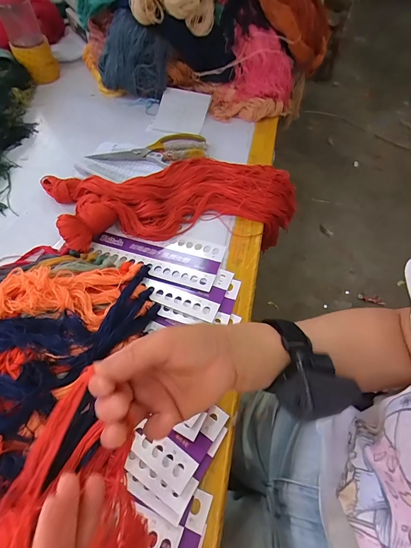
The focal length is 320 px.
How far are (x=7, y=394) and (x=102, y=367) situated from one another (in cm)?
15.1

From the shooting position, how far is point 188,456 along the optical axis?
1.087ft

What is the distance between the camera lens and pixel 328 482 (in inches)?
12.27

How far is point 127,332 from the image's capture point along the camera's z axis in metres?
0.389

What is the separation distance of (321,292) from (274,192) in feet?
2.589

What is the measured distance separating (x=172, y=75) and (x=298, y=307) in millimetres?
836

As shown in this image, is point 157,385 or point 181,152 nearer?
point 157,385

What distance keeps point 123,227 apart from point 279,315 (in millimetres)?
802

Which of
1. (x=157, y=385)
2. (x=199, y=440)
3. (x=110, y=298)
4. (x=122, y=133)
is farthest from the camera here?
(x=122, y=133)

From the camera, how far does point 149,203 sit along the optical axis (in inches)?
19.04

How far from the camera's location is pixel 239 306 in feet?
1.393

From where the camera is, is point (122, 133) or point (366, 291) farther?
point (366, 291)

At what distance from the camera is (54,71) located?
2.481ft

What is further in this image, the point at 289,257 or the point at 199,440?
the point at 289,257

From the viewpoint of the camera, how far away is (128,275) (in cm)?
42.8

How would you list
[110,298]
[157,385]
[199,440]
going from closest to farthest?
1. [157,385]
2. [199,440]
3. [110,298]

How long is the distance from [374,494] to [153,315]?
0.274 metres

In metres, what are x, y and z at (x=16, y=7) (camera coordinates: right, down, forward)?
(-0.400, -0.563, 0.644)

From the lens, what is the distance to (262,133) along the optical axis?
673 millimetres

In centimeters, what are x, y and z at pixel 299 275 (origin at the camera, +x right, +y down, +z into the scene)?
(36.0, 0.3, 123.8)

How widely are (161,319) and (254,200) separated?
23.6 cm

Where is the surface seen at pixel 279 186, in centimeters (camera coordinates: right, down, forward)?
(12.1, -14.6, 52.5)

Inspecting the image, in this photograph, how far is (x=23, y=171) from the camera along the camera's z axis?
0.579 meters
